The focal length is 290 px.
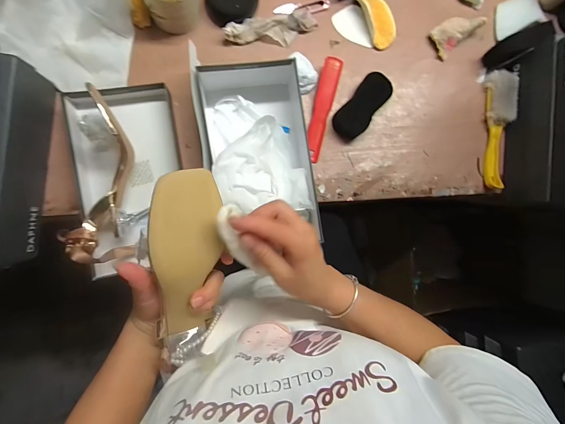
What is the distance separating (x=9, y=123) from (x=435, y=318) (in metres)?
1.100

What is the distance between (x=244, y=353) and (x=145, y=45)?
52.7 centimetres

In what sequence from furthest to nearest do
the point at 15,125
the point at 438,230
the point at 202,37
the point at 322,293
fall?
the point at 438,230 → the point at 202,37 → the point at 15,125 → the point at 322,293

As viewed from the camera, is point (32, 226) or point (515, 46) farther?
point (515, 46)

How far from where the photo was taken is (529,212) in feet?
2.786

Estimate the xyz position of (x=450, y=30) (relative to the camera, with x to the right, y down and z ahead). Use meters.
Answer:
(0.322, -0.350, 0.552)

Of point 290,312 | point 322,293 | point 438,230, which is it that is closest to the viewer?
point 322,293

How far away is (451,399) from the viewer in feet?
0.814

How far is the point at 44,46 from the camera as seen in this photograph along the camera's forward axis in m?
0.484

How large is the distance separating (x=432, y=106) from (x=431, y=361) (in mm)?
464

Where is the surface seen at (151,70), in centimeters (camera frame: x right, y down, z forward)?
(-23.1, -24.9, 50.7)

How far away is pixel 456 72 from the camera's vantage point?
0.567 metres

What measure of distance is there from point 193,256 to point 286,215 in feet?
0.348

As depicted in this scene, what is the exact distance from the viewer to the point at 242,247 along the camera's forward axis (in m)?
0.291

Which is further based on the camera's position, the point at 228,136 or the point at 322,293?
the point at 228,136

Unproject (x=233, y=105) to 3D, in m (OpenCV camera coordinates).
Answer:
(-0.087, -0.191, 0.514)

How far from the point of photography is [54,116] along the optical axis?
48.2cm

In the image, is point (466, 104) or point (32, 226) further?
point (466, 104)

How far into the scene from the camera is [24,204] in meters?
0.450

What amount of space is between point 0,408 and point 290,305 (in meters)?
1.505

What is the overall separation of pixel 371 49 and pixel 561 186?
60.1 cm

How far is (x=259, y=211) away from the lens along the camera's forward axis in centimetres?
28.9

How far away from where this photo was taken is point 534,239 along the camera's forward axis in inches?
34.71
